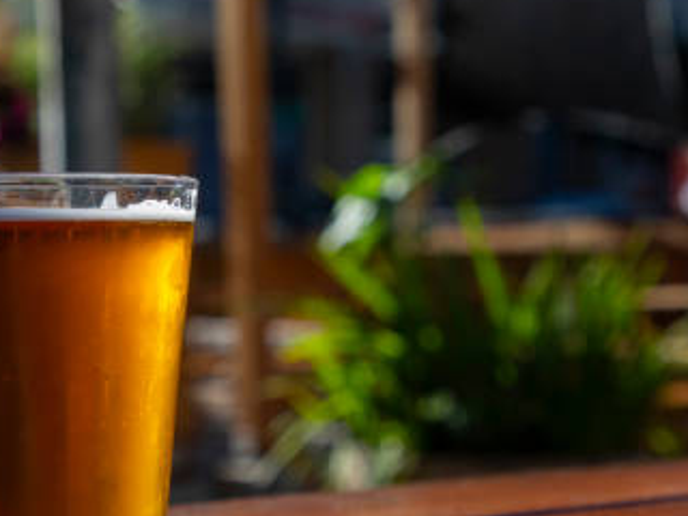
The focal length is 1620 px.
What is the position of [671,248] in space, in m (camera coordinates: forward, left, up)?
(5.76, -1.17, 0.03)

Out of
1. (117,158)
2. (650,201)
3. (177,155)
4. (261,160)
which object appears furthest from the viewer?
(650,201)

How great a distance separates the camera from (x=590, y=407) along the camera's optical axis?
280cm

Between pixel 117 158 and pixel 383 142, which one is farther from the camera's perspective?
pixel 383 142

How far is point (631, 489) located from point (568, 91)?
415cm

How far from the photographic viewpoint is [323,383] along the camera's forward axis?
3026 mm

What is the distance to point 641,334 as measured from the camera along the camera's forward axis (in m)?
3.02

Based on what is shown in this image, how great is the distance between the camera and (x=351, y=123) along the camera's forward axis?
1844 centimetres

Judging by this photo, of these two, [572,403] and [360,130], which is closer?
[572,403]

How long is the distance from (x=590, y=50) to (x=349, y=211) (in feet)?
7.37

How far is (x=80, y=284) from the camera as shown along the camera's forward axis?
0.68 m

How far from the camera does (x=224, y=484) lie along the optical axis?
12.5ft

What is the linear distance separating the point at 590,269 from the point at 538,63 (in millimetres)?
2201

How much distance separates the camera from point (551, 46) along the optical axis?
5.13 m

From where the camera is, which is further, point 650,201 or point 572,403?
point 650,201

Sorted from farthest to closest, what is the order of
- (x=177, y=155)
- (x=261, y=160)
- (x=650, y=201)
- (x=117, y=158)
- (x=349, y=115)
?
(x=349, y=115) → (x=650, y=201) → (x=177, y=155) → (x=261, y=160) → (x=117, y=158)

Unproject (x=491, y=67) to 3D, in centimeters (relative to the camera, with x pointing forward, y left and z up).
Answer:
(527, -48, 62)

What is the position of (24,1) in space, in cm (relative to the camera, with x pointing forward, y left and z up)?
(566, 111, 89)

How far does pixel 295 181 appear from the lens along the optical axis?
1905 cm

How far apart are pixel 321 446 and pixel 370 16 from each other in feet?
44.6

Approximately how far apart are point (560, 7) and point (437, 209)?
2250 millimetres

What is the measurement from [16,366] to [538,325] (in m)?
2.25

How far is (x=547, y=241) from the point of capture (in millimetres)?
5784
